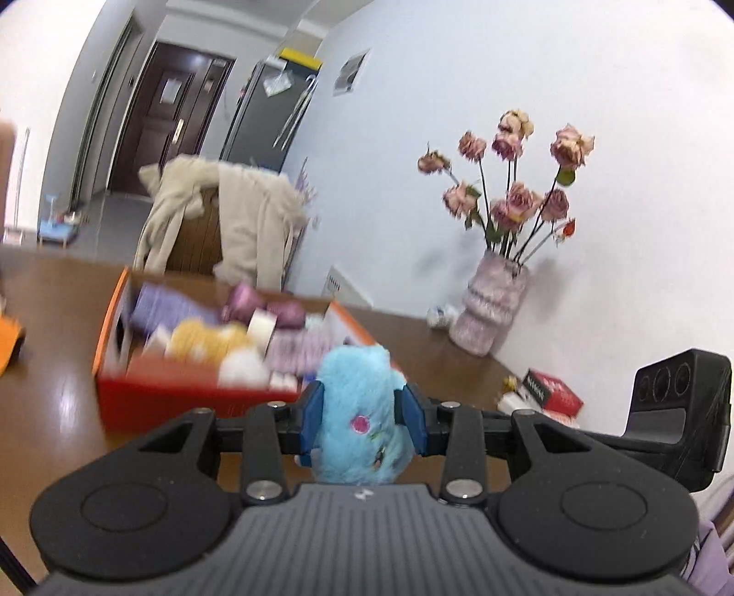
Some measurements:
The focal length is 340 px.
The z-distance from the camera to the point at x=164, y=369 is 29.0cm.
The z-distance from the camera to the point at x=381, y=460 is 12.6cm.
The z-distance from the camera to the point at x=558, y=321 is 68.9cm.
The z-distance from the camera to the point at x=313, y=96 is 248.1cm.
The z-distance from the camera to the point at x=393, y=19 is 155.6cm.
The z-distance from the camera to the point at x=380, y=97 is 152.5cm.
